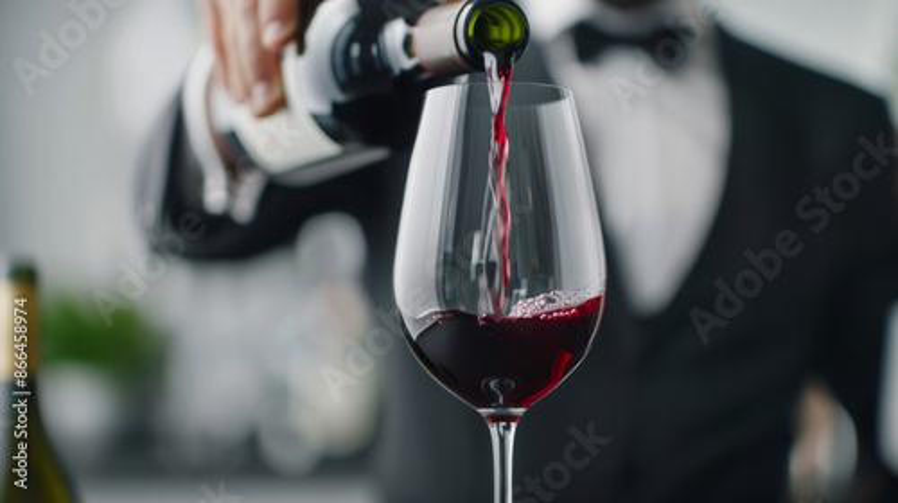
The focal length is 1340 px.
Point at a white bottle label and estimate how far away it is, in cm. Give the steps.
Pixel: (284, 133)
Edge pixels: (245, 106), (309, 166)
Size in the image = √((309 − 245)² + (166 − 106)²) = 88 px
Real size ≈ 5.0 cm
Depth = focal length × real size ÷ size in the image = 1340 × 5.0 ÷ 88 = 76.1 cm
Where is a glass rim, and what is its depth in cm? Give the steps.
Pixel: (514, 85)
Edge pixels: (430, 88), (572, 92)
Size in the image = √((572 − 430)² + (92 − 88)²) = 142 px
Real size ≈ 6.1 cm
Depth = focal length × real size ÷ size in the image = 1340 × 6.1 ÷ 142 = 57.6 cm
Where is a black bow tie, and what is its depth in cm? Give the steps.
Pixel: (649, 44)
Edge pixels: (572, 36), (688, 49)
Size in the image = √((688 − 572)² + (49 − 36)²) = 117 px
Real size ≈ 12.1 cm
Depth = focal length × real size ÷ size in the image = 1340 × 12.1 ÷ 117 = 138.6 cm
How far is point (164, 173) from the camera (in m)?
0.94
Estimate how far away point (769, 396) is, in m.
1.27
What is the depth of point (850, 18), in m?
1.48
